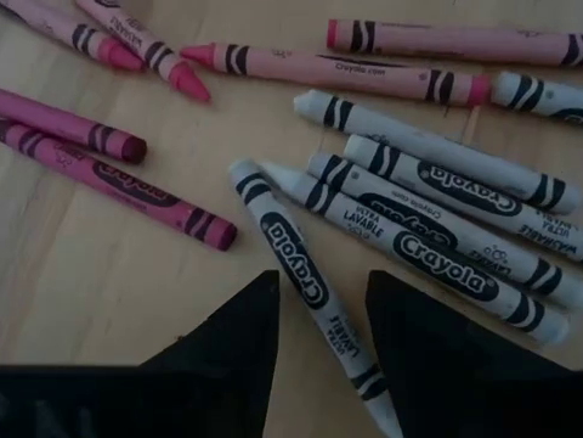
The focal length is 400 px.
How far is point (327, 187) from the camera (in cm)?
10.8
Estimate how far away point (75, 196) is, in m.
0.12
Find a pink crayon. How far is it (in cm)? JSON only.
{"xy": [63, 157], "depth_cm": 11.5}
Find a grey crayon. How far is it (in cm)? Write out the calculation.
Location: (436, 262)
Endpoints: (264, 164), (565, 336)
Apparent span = √((565 − 264)² + (336 − 164)²) = 347 px
Physical span ≈ 9.1 cm
Depth = focal length × physical span ÷ apparent span = 400 × 9.1 ÷ 347 = 10.5 cm
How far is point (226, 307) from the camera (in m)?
0.08
